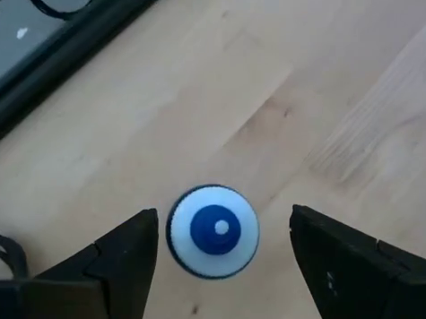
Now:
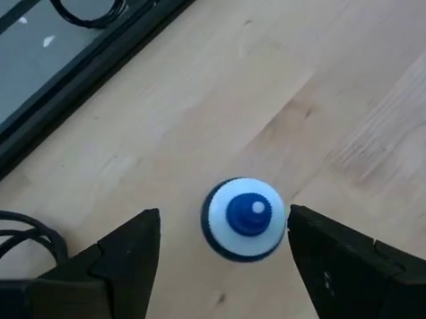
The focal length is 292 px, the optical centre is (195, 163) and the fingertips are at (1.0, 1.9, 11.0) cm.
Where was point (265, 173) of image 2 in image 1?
[240, 176]
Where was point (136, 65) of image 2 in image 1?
[106, 59]
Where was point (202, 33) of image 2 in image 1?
[176, 25]
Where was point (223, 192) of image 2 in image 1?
[188, 203]
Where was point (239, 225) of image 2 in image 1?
[203, 243]
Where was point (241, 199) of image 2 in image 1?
[206, 213]
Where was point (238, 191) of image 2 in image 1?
[203, 203]
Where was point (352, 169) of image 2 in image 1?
[331, 171]
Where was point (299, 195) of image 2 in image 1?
[276, 200]
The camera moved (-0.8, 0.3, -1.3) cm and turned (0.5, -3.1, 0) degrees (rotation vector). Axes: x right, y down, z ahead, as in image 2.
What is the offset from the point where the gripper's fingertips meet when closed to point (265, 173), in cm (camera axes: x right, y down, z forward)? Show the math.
In image 1: (240, 176)
Lens distortion: small
Without the rotation = (240, 176) rotated by (-0.5, 3.1, 0) degrees = (256, 179)
Parallax in x = 256 - 265 = -9 px, too small to triangulate
Depth ≈ 19.5 cm
Right of the camera = (x - centre x) * depth / focal length = (265 - 195) * 19.5 / 292 = 4.7 cm
Down from the camera = (y - centre y) * depth / focal length = (173 - 163) * 19.5 / 292 = 0.7 cm
Offset = (right, down, depth) - fingertips = (4.7, 0.7, 19.5) - (1.0, 1.9, 11.0) = (3.7, -1.2, 8.5) cm
If I closed now, would that point be between the fingertips? no
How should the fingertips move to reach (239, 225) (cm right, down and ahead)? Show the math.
In image 1: (203, 243)
Lens distortion: small
Without the rotation = (203, 243) rotated by (-0.5, 3.1, 0) degrees = (219, 246)
Parallax in y = 246 - 225 = 21 px
Pixels from centre = 246 - 163 = 83 px
Depth = (focal length * move down - pixels from centre * move ahead) / parallax = (292 * 0.3 - 83 * (-1.3)) / 21 = (87.6 - (-107.9)) / 21 = 195.5 / 21 = 9.3 cm
Right of the camera = (x - centre x) * depth / focal length = (239 - 195) * 9.3 / 292 = 1.4 cm
Down from the camera = (y - centre y) * depth / focal length = (225 - 163) * 9.3 / 292 = 2.0 cm
Offset = (right, down, depth) - fingertips = (1.4, 2.0, 9.3) - (1.0, 1.9, 11.0) = (0.4, 0.1, -1.7) cm
If I closed now, would that point be between the fingertips? yes
